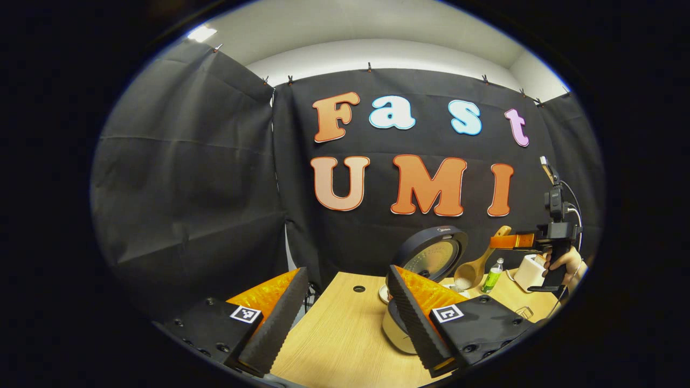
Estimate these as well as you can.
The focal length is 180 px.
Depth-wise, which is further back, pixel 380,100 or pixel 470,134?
Pixel 380,100 lies farther out.
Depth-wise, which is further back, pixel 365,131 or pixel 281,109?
Pixel 281,109 lies farther out.
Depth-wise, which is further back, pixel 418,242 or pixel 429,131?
Pixel 429,131 lies farther out.
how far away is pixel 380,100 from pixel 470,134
My estimate is 53.1cm.
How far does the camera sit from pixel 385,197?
The camera is 83.7cm from pixel 385,197.
